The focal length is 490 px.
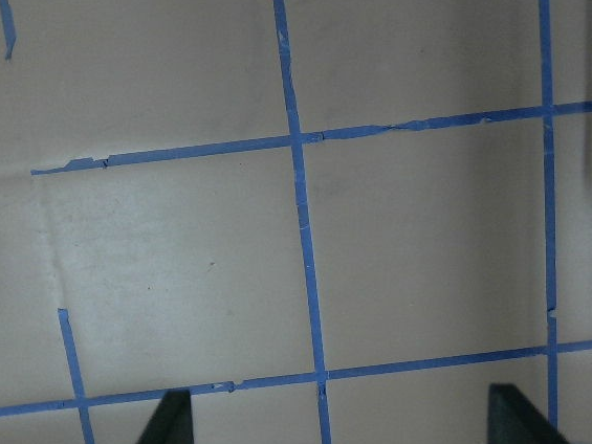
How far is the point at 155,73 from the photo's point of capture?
0.445 m

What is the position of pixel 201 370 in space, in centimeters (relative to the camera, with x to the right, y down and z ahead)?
(-9.6, 15.1, 49.6)

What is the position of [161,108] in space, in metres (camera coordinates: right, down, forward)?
(-0.123, -0.105, 0.450)

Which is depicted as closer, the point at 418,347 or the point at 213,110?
the point at 213,110

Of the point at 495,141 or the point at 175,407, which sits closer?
the point at 175,407

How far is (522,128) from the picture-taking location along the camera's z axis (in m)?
0.457

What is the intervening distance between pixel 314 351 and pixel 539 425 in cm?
38.7

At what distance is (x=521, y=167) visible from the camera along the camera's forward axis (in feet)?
1.521

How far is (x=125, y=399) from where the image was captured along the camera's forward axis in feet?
1.641

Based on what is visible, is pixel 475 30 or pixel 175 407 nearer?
pixel 175 407

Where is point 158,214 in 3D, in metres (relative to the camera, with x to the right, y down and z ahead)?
(-0.131, -0.007, 0.467)

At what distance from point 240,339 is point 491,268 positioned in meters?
0.260

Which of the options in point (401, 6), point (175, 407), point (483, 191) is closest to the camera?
point (175, 407)

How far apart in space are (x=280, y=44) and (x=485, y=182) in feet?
0.764

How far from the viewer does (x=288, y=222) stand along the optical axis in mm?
470

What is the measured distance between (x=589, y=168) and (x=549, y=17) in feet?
0.480

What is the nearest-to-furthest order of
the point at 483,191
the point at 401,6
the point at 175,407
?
the point at 175,407 → the point at 401,6 → the point at 483,191

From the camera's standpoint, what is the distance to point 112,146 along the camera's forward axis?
17.94 inches

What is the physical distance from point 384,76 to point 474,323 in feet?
0.851

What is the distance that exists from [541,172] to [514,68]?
101 mm

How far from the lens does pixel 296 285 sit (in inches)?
18.96

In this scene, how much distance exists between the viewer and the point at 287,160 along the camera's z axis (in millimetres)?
460

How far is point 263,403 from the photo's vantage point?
1.651ft
